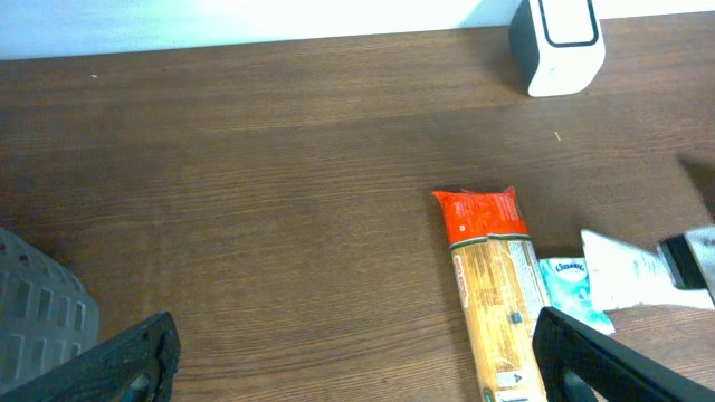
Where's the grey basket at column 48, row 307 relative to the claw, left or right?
left
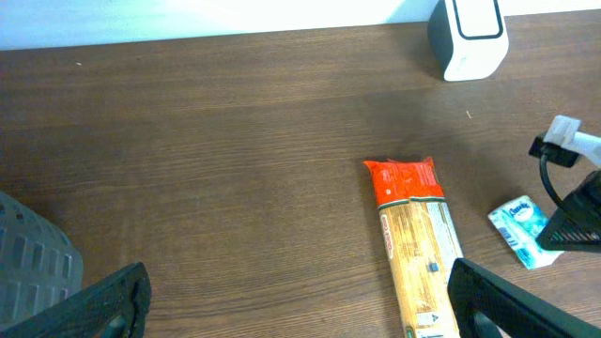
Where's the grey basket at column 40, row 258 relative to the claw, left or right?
left
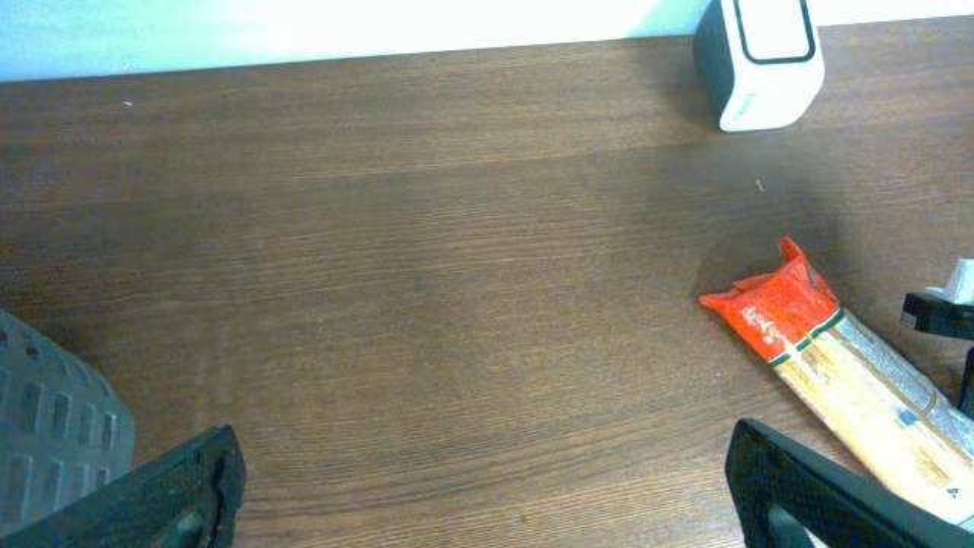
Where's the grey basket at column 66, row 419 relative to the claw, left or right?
left
